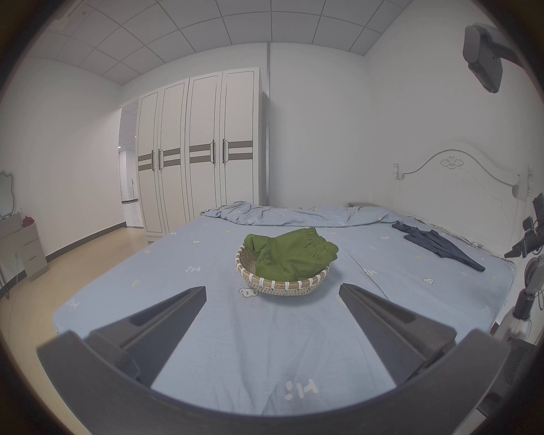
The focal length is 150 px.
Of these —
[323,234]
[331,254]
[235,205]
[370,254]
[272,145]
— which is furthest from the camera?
[272,145]

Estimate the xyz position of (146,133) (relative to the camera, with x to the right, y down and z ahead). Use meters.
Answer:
(-1.484, -0.999, 1.246)

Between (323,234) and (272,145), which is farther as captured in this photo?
(272,145)

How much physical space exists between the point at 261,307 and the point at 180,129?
1776mm

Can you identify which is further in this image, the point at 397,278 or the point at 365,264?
the point at 365,264

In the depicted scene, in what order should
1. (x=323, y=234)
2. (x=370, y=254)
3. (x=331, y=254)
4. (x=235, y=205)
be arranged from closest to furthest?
(x=331, y=254)
(x=370, y=254)
(x=323, y=234)
(x=235, y=205)

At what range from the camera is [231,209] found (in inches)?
43.27

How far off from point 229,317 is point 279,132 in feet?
6.500

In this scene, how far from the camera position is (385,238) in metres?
0.712

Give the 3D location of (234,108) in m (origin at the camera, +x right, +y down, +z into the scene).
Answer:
(-0.373, -1.079, 1.218)

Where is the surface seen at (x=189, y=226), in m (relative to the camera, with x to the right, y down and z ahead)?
(-0.549, 0.062, 0.892)

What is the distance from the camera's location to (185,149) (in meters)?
1.326

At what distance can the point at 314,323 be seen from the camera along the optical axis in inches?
10.53

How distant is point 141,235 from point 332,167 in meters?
3.237

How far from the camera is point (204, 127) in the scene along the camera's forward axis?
4.165 feet

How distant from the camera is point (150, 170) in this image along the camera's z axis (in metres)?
1.375

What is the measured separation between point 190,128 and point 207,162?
436mm

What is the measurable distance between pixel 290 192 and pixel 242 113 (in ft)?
3.670

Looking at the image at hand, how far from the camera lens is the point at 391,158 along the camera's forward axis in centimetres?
137.8

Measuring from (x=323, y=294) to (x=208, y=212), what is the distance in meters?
1.062

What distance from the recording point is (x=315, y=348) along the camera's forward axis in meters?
0.210

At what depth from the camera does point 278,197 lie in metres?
1.974

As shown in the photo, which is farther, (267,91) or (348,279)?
(267,91)
